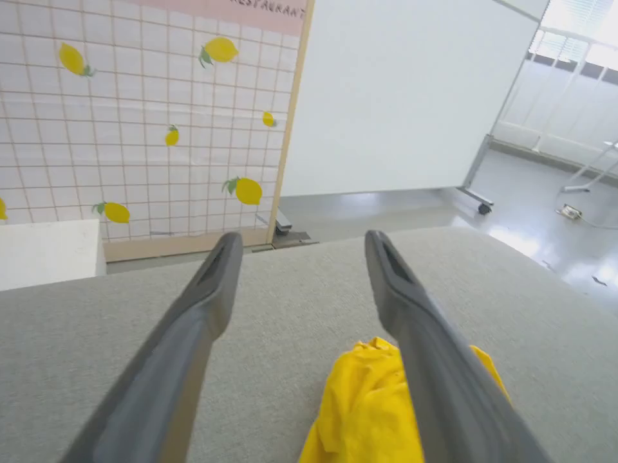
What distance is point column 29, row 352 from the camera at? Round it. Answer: 23 centimetres
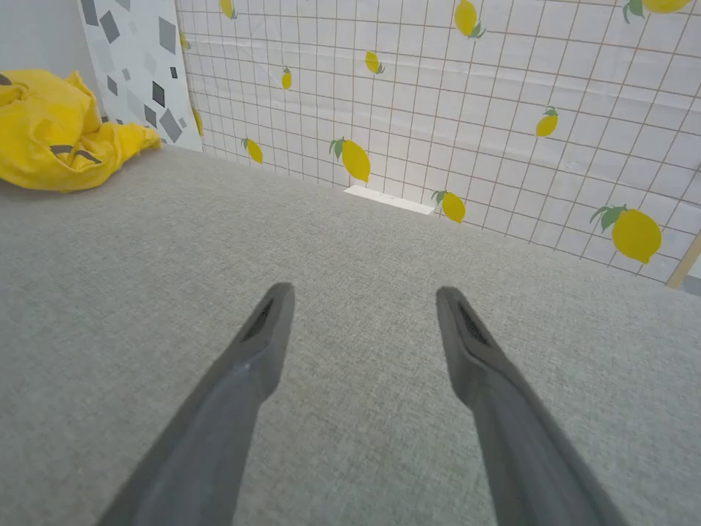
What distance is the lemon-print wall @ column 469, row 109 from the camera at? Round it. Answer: 67 centimetres
